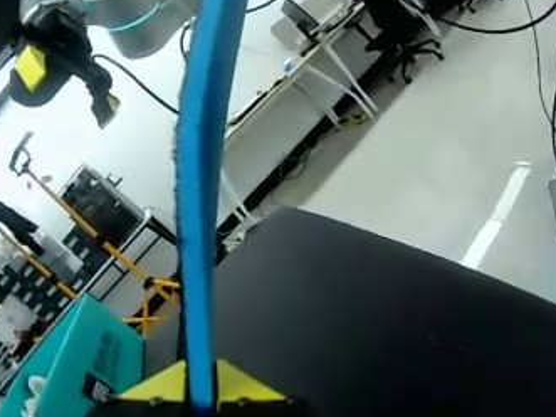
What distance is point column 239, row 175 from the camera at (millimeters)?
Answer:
approx. 3297 mm
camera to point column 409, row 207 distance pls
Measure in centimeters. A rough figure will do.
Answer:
approx. 174 cm
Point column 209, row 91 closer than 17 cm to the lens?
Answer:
yes
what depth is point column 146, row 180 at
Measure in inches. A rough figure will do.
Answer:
approx. 116 in
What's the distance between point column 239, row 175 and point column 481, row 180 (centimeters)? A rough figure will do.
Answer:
approx. 227 cm
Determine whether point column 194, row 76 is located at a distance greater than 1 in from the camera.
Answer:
yes
